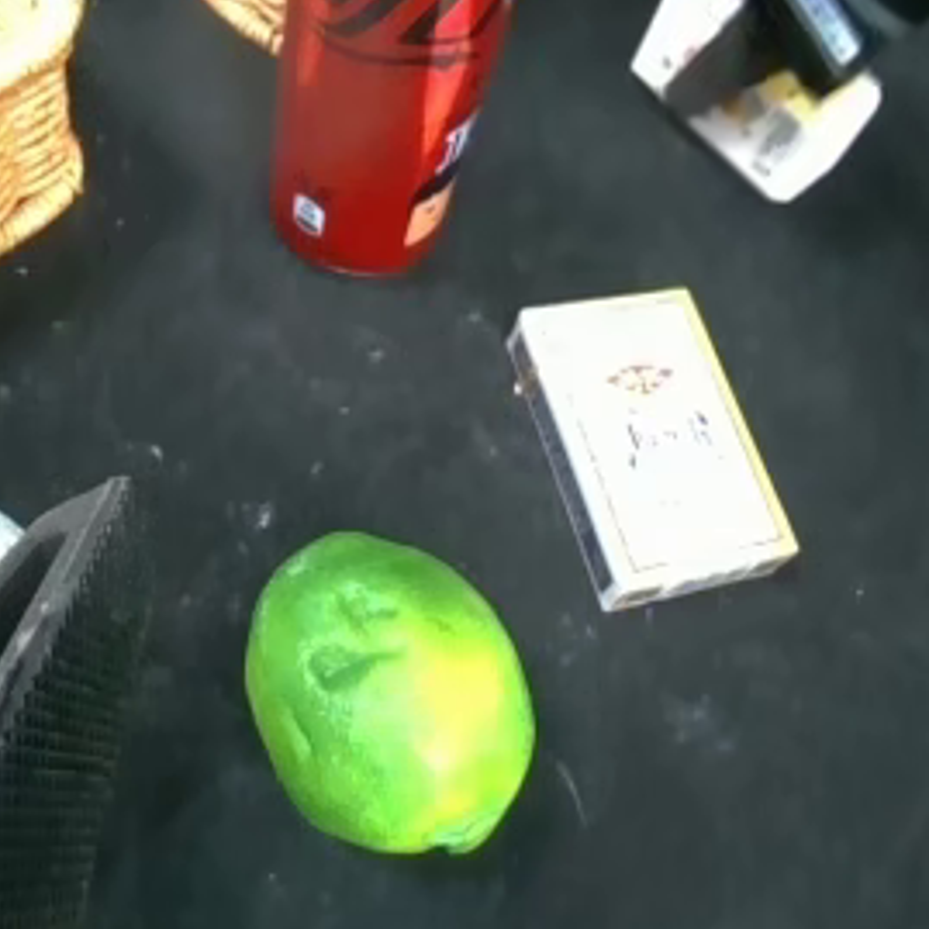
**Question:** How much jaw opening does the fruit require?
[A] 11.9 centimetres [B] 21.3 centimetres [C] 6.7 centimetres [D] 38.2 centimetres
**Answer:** [C] 6.7 centimetres

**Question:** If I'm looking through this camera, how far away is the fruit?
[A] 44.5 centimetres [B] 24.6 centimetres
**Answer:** [B] 24.6 centimetres

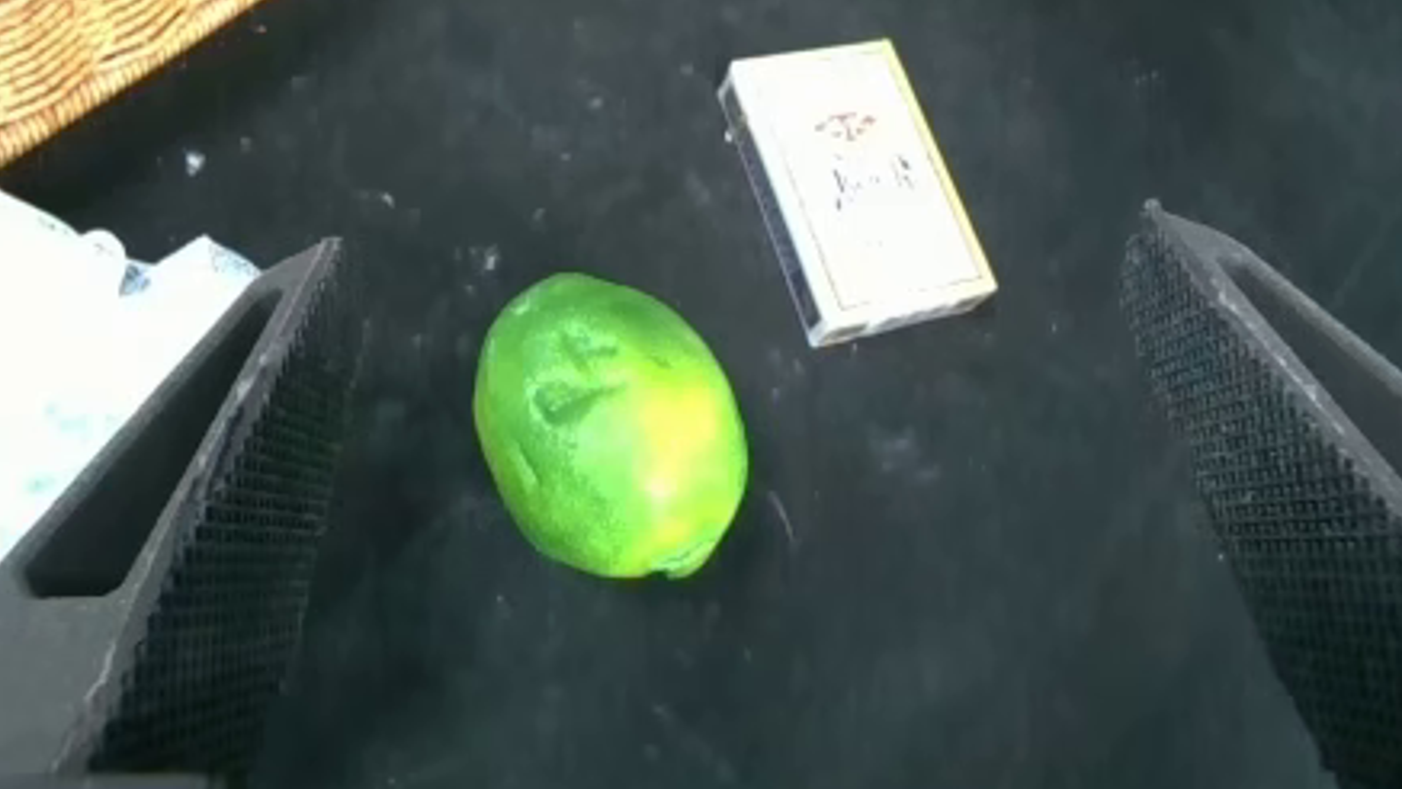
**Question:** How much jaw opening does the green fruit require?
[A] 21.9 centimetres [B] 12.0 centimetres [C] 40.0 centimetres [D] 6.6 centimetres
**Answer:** [D] 6.6 centimetres

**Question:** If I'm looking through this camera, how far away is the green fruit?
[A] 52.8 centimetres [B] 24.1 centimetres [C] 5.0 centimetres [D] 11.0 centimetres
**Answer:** [B] 24.1 centimetres

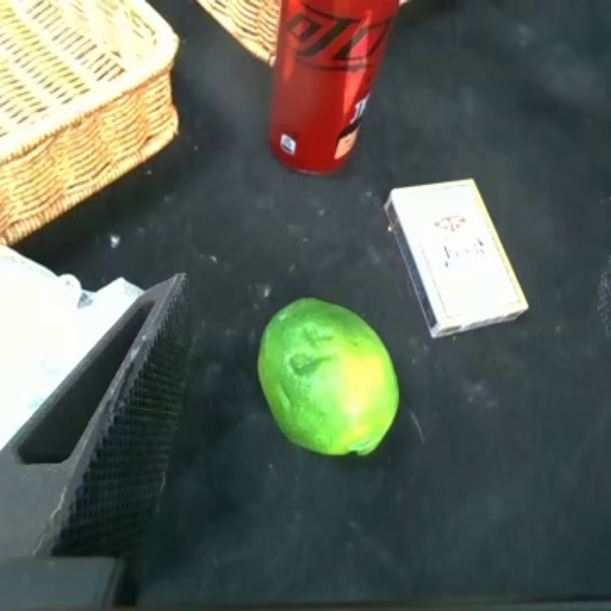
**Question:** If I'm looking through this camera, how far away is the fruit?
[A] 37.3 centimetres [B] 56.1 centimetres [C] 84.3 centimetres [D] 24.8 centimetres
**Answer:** [D] 24.8 centimetres

